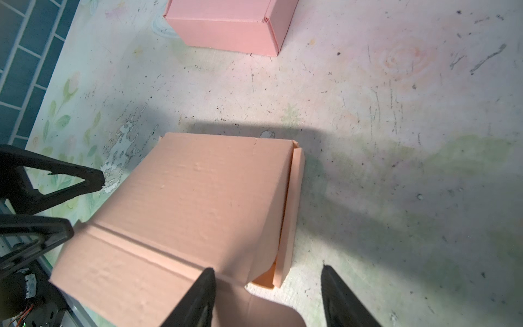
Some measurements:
How do I reposition the tool tip sideways and up or down so it's aimed at the box @ x=246, y=26 (metres)?
0.018 left, 0.126 up
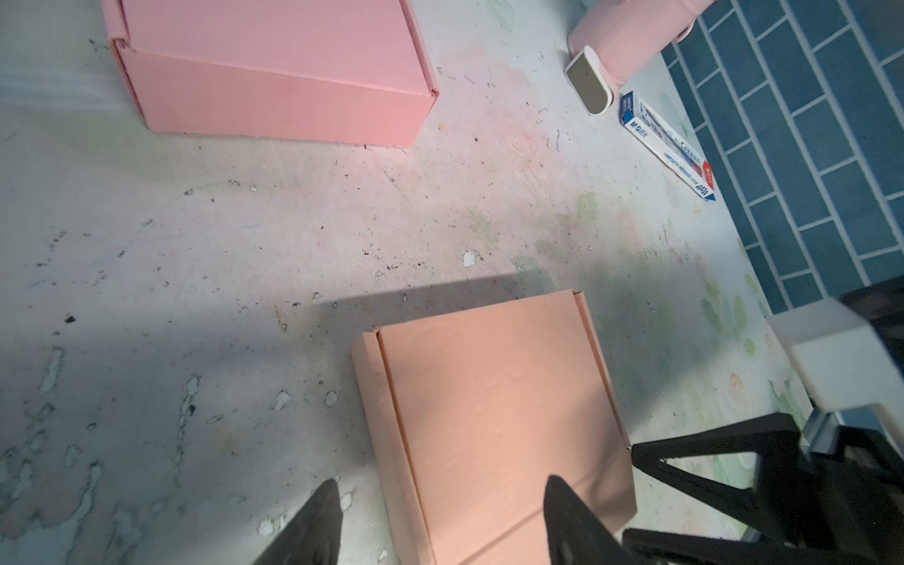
How do I reposition the tool tip sideways and up or down so it's aimed at the box @ x=290, y=69 (metres)?
0.072 left, 0.116 up
